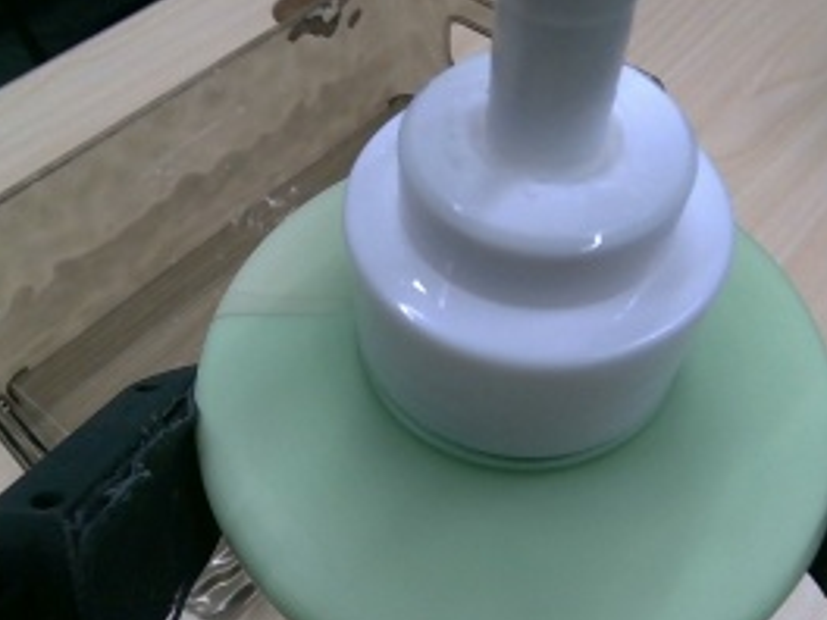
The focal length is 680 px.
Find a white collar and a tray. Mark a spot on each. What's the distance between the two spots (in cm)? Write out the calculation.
White collar: pixel (540, 261), depth: about 5.9 cm
Tray: pixel (92, 277), depth: about 29.8 cm
Offset across the image: about 16.5 cm
Depth offset = 29.8 - 5.9 = 23.9 cm
Straight-line distance = sqrt(offset across the image^2 + depth offset^2) = sqrt(16.5^2 + 23.9^2) = 29.0 cm
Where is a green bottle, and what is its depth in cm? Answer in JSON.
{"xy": [515, 524], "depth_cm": 7.5}
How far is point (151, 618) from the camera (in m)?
0.076
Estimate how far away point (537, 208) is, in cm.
6.0
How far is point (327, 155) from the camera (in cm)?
36.3
